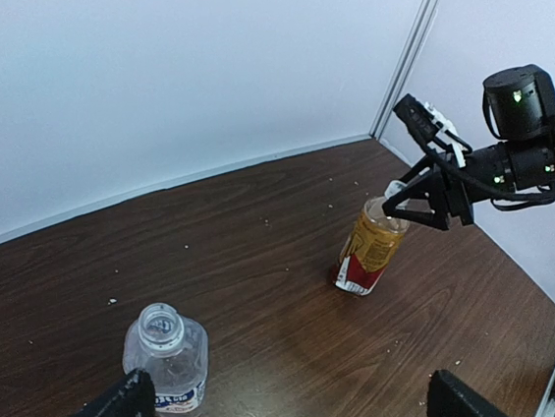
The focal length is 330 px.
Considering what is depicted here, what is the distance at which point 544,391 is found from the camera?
1.257 ft

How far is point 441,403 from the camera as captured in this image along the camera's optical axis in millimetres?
78

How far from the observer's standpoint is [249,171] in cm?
64.5

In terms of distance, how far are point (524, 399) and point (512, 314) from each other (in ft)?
0.588

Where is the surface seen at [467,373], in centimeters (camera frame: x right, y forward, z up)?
(28.8, 40.2, -24.8)

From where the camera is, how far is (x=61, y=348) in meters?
0.321

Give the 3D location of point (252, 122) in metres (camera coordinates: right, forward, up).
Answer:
(-0.048, 0.631, 0.168)

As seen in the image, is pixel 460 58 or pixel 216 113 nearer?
pixel 216 113

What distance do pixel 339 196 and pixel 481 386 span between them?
1.433ft

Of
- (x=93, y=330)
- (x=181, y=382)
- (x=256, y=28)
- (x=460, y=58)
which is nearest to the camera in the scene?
(x=181, y=382)

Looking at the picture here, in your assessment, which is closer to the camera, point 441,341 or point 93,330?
point 93,330

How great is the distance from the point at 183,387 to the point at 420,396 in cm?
33.0

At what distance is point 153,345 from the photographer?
19.2 centimetres

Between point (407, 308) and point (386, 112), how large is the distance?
588 millimetres

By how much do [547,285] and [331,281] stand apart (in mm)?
589

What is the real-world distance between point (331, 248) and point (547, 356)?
0.486 metres

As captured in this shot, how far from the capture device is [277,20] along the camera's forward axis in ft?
1.656

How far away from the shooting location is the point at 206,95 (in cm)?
52.8

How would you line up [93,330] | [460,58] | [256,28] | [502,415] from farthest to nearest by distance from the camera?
1. [460,58]
2. [256,28]
3. [93,330]
4. [502,415]

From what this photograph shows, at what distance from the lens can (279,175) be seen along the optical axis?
2.150ft

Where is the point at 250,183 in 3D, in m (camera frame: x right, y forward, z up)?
(-0.050, 0.620, 0.047)

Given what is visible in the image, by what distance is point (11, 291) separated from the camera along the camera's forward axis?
350 mm

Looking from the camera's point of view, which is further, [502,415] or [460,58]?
[460,58]
